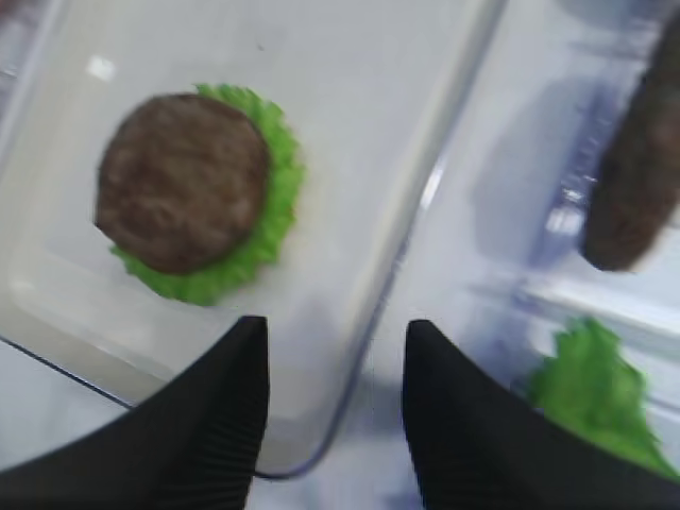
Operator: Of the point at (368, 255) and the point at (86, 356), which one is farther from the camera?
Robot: The point at (86, 356)
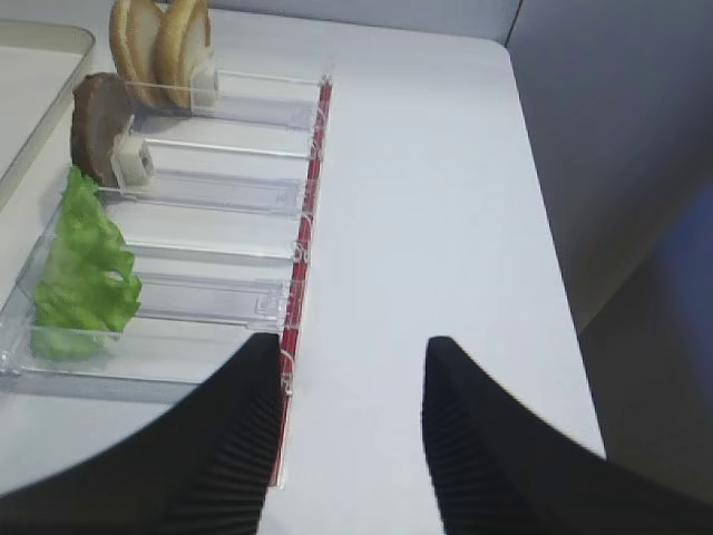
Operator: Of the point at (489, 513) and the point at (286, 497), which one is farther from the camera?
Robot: The point at (286, 497)
